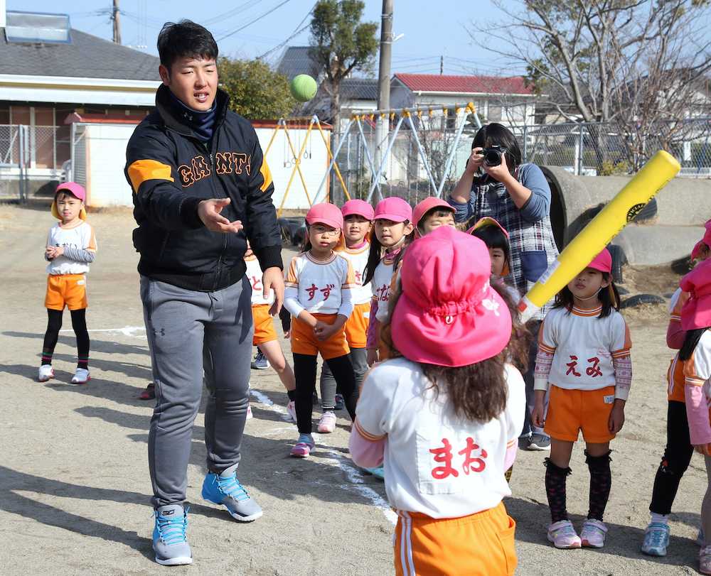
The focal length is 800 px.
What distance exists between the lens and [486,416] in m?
2.33

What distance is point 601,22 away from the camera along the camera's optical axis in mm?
21000

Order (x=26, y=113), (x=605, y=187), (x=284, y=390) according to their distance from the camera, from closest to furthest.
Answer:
(x=284, y=390) → (x=605, y=187) → (x=26, y=113)

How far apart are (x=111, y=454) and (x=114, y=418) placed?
0.91 metres

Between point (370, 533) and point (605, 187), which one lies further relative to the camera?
point (605, 187)

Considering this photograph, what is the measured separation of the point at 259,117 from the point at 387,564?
1079 inches

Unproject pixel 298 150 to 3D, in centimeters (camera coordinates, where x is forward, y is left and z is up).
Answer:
(2475, 176, 425)

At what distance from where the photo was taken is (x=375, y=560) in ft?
11.9

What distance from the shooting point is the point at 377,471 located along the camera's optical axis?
4.76 meters

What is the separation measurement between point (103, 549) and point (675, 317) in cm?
292

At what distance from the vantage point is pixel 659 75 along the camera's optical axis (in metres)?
17.5

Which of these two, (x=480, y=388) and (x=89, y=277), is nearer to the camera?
(x=480, y=388)

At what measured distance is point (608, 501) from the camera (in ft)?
14.4

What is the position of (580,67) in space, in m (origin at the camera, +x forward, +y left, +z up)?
(23.97, -6.71, 6.59)

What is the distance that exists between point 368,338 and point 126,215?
1914cm

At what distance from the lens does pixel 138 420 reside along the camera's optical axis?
5.93 m

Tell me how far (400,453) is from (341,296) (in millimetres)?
3090

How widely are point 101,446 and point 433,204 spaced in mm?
2716

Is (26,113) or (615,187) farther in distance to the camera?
(26,113)

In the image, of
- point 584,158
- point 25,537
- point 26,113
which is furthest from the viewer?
point 26,113

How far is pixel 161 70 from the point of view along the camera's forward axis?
11.9ft

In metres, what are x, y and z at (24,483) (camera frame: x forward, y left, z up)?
(4.54, 1.87, -1.10)

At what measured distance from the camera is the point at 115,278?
13281 mm
